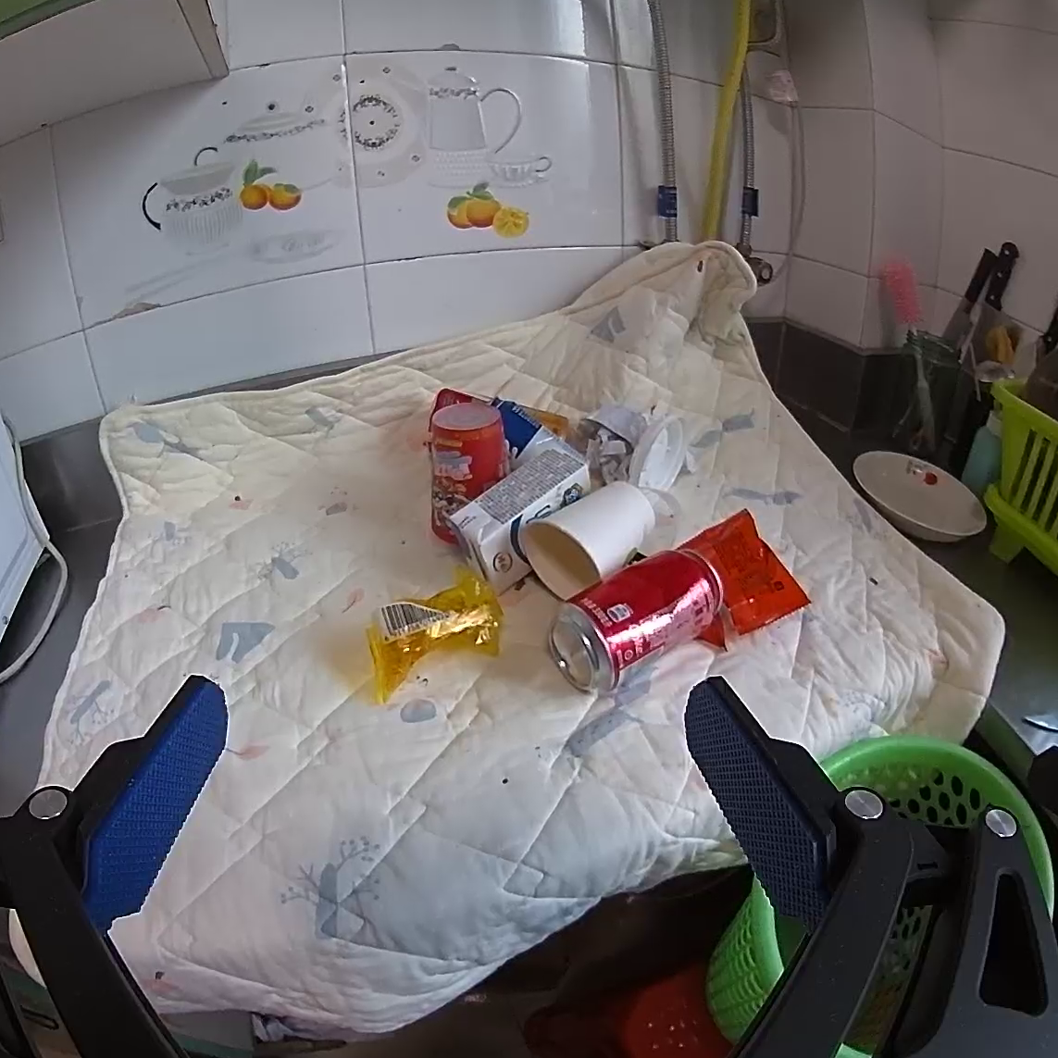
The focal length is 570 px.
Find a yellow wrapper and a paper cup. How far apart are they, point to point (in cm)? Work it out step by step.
Yellow wrapper: pixel (436, 632), depth ~ 35.7 cm
Paper cup: pixel (589, 540), depth ~ 38.0 cm
Gap in the image plane ~ 11.8 cm
Depth gap = 38.0 - 35.7 = 2.3 cm
Straight-line distance = sqrt(gap in the image plane**2 + depth gap**2) = sqrt(11.8**2 + 2.3**2) = 12.0 cm
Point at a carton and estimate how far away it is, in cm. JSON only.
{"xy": [522, 509], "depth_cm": 41.3}
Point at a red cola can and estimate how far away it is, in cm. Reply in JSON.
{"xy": [638, 632], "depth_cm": 32.8}
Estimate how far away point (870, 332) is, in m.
0.63
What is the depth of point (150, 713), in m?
0.35
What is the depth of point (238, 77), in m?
0.42
